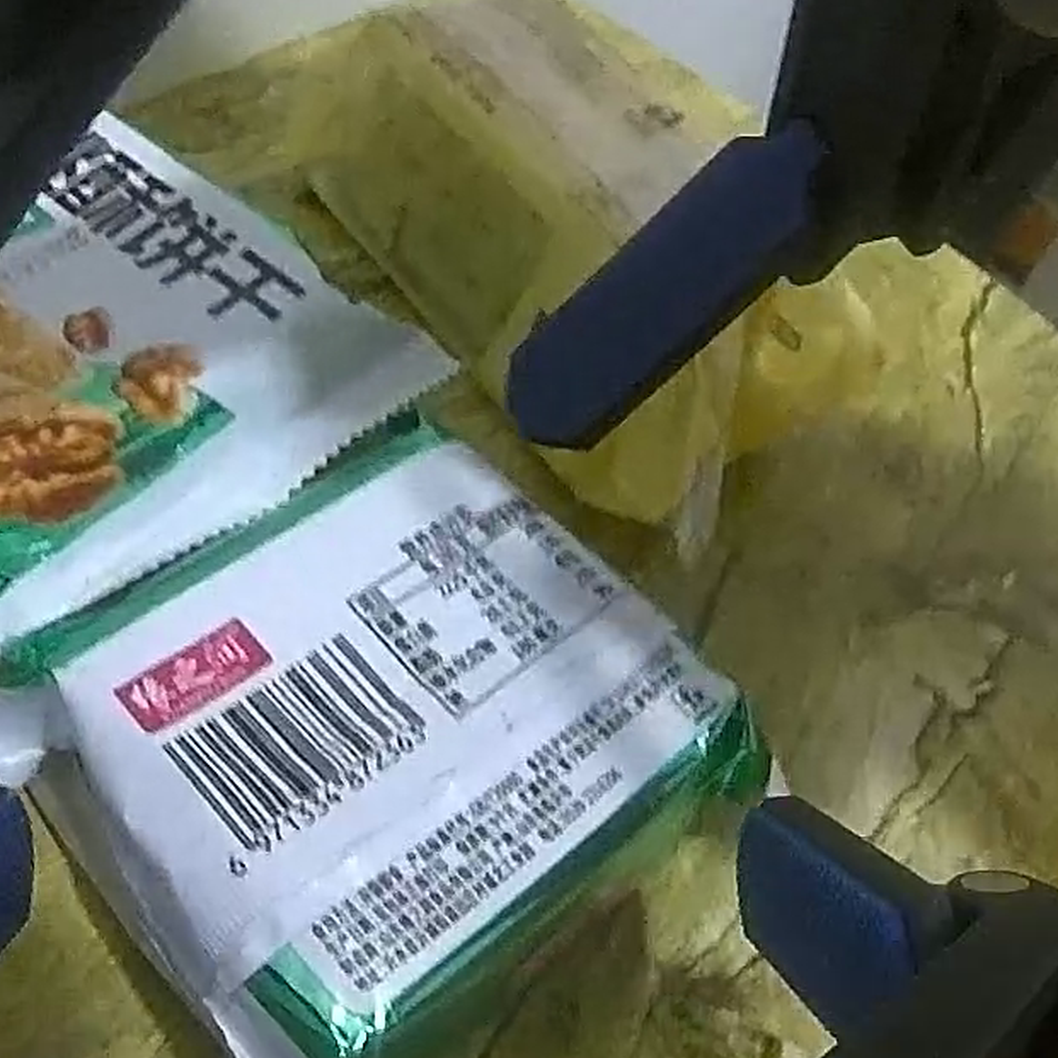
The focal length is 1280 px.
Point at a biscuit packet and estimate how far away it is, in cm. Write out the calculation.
Position in the image: (339, 762)
Edge pixels: (198, 554), (536, 944)
Apparent size = sqrt((536 - 198)^2 + (944 - 554)^2) = 516 px
Actual size ≈ 6.5 cm
Depth = focal length * actual size / apparent size = 1280 * 6.5 / 516 = 16.1 cm
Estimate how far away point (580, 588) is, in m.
0.172
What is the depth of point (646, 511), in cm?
21.5
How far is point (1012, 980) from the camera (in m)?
0.079
